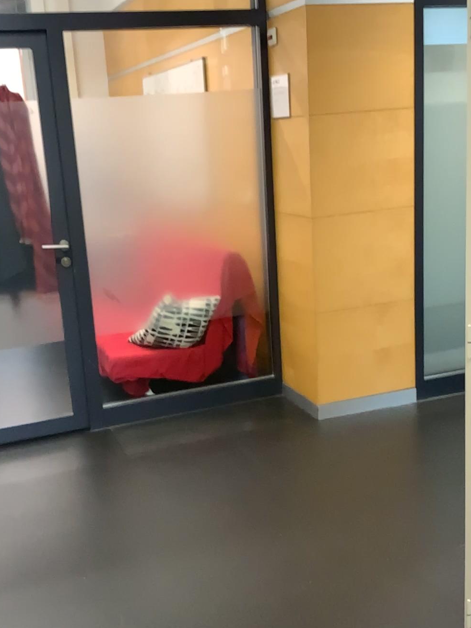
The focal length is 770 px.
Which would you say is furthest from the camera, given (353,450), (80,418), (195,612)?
(80,418)

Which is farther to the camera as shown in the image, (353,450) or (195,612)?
(353,450)

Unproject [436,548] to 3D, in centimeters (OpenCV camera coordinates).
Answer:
(73, 85, 285)

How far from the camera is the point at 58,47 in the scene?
147 inches

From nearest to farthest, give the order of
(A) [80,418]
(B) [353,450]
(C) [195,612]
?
(C) [195,612], (B) [353,450], (A) [80,418]

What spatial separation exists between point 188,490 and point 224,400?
1082mm

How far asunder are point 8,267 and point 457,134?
2499mm

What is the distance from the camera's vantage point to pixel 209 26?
3918 millimetres

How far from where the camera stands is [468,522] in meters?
2.12

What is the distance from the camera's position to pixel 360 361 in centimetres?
418

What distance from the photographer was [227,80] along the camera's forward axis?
4471 mm

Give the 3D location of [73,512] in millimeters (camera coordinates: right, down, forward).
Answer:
(-686, 836, 3236)

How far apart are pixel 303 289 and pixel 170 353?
2.81 feet

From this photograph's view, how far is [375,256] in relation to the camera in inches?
161

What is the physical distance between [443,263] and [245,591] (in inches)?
95.2

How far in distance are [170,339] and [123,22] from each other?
5.50 feet

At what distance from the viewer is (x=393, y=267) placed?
4.12 m

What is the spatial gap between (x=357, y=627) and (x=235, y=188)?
249 cm

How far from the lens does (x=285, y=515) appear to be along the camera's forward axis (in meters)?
3.13

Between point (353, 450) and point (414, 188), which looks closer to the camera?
point (353, 450)

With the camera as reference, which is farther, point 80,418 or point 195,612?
point 80,418

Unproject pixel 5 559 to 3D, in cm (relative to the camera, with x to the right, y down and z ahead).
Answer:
(-88, 93, 290)

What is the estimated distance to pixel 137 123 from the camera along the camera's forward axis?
13.0 feet
